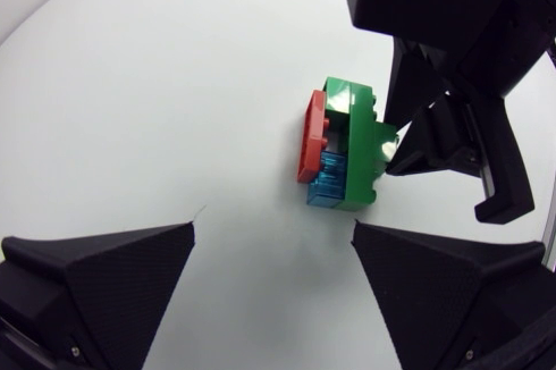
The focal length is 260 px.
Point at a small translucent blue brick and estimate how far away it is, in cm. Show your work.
Location: (327, 187)
Opposite edges: (315, 178), (345, 182)
Size in pixels = √((345 − 315)² + (182 − 178)²) = 30 px
Real size ≈ 2.0 cm
Distance = focal length × real size / size in pixels = 260 × 2.0 / 30 = 17.3 cm
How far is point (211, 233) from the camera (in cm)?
17.6
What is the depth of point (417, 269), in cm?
6.4
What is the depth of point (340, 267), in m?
0.172
